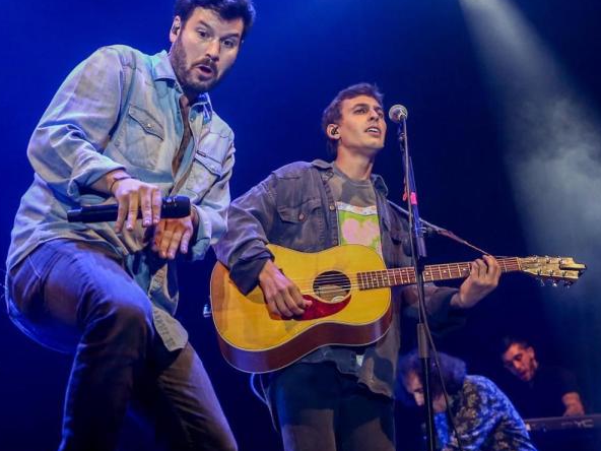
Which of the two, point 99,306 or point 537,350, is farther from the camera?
point 537,350

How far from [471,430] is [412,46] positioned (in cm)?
384

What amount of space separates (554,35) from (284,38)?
2.73 m

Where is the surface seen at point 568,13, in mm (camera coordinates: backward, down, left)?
(-8512, -2103, -2641)

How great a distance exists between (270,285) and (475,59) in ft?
16.4

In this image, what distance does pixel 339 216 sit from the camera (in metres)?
4.92

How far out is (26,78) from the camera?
7532 millimetres

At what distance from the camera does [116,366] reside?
250 cm

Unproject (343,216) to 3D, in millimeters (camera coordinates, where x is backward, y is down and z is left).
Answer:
(-4930, -51, -251)

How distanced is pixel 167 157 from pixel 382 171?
205 inches

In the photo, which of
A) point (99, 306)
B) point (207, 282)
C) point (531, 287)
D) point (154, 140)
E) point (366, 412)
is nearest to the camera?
point (99, 306)

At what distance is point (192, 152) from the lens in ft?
11.7

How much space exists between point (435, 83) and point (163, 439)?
633cm

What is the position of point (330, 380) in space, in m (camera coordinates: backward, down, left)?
(-4.35, 0.81, -0.15)

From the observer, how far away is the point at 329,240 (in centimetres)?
487

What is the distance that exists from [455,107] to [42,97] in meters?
4.15

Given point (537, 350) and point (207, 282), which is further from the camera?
point (537, 350)

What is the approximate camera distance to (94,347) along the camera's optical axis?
251 centimetres

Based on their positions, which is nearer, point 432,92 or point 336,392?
point 336,392

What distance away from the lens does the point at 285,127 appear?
322 inches

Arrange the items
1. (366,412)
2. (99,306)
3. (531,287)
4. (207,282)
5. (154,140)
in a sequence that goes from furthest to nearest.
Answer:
(531,287), (207,282), (366,412), (154,140), (99,306)

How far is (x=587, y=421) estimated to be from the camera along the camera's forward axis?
7962 mm

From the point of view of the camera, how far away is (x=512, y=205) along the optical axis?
8.99 metres
